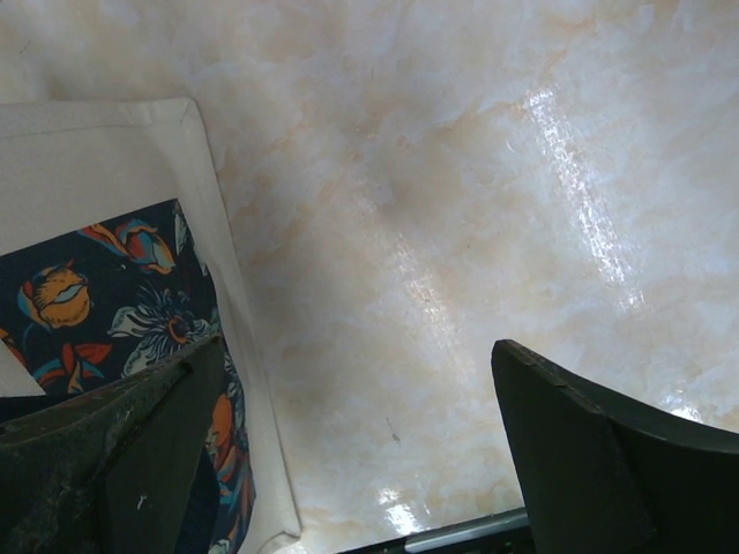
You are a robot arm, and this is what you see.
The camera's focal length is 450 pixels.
Which has more distance from the camera: the surface at (x=403, y=413) or the surface at (x=398, y=52)?
The surface at (x=403, y=413).

depth from camera for the surface at (x=233, y=498)
~11 inches.

How far away from the viewer does the surface at (x=513, y=347) sit?
~5 inches.

Is the surface at (x=142, y=300) further back in the scene than the surface at (x=662, y=503)?
Yes.

I'm wondering how far the surface at (x=403, y=413) is from the surface at (x=513, y=347).
~8 inches.

